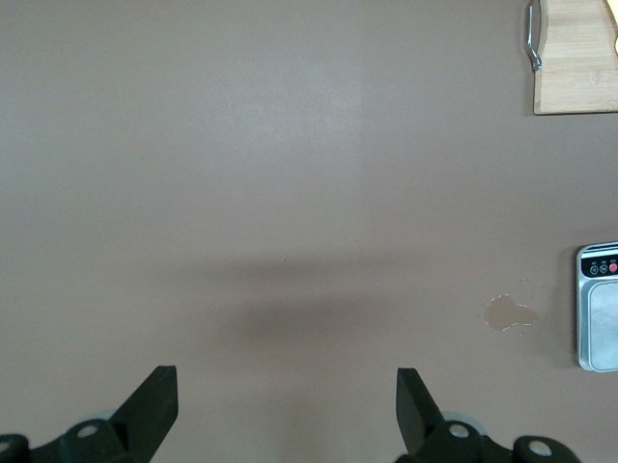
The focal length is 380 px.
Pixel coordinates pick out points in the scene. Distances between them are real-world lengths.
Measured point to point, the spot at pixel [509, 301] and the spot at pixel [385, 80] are 39.0 centimetres apart.
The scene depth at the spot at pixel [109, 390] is 59.3 centimetres.
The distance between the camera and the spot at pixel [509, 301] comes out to 58.7 centimetres.
